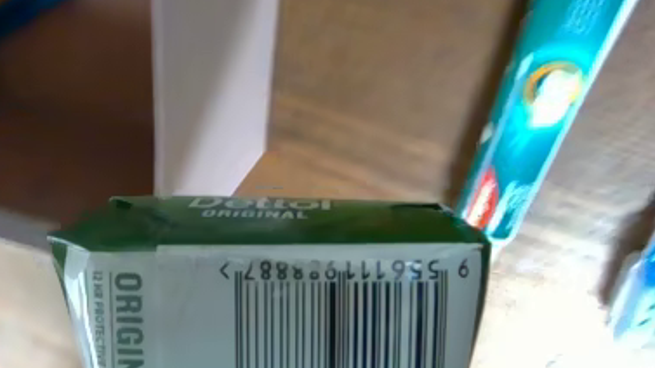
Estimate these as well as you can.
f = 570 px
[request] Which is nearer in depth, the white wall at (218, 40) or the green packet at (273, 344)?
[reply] the green packet
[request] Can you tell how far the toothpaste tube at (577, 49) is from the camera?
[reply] about 175 millimetres
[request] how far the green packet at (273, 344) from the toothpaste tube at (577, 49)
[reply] about 145 millimetres
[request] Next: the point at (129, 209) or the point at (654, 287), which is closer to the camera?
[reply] the point at (129, 209)
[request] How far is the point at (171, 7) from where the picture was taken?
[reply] about 120 millimetres
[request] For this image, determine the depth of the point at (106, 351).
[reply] about 67 millimetres
